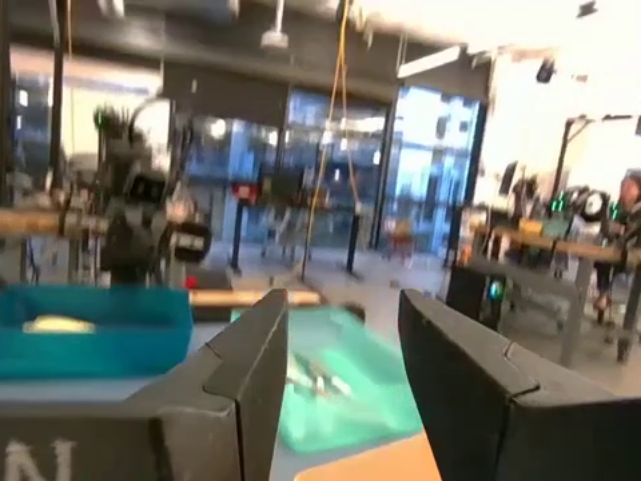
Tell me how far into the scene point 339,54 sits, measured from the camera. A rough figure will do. 183 inches
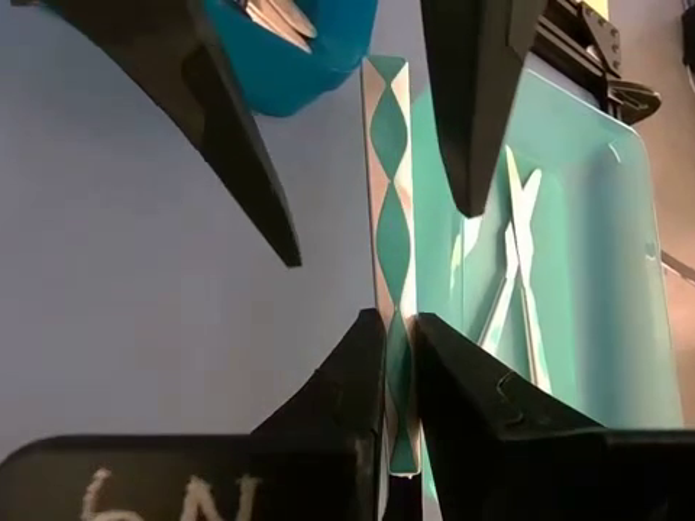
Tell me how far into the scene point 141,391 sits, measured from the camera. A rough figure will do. 8 inches
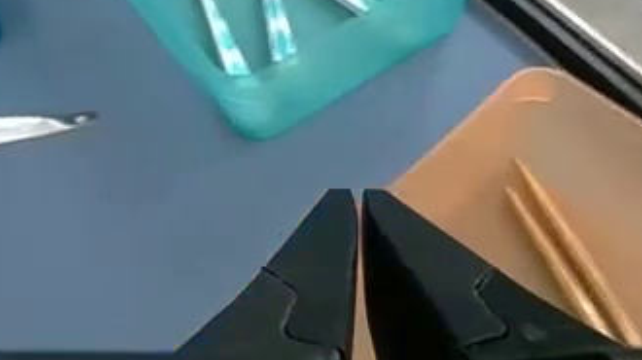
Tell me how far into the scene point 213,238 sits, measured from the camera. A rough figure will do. 13 inches
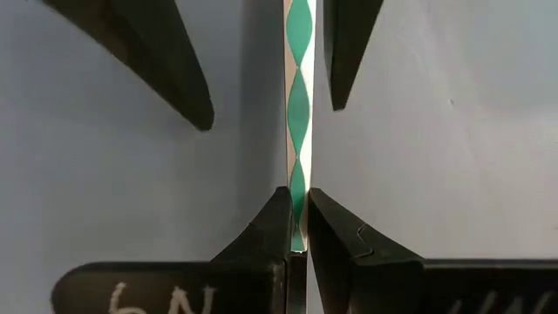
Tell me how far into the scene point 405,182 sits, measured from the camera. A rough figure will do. 5 inches
